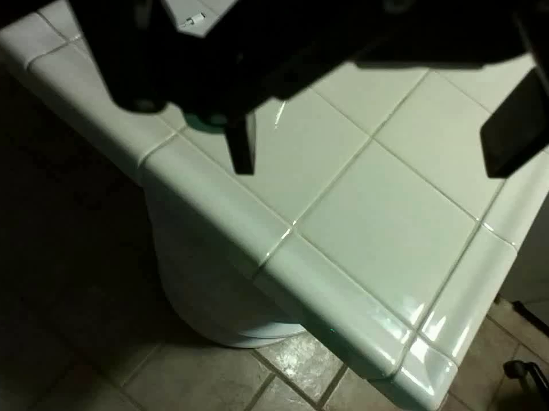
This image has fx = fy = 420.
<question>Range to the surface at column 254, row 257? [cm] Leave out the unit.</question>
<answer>29.5</answer>
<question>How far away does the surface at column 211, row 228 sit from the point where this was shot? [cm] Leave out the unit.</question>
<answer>30.5</answer>
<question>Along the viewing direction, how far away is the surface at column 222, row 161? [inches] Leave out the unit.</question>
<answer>12.3</answer>
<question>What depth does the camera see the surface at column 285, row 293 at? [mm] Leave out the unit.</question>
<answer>298</answer>
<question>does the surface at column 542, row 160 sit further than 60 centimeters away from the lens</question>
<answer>No</answer>
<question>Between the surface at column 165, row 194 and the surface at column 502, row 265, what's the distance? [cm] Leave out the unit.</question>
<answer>27.0</answer>
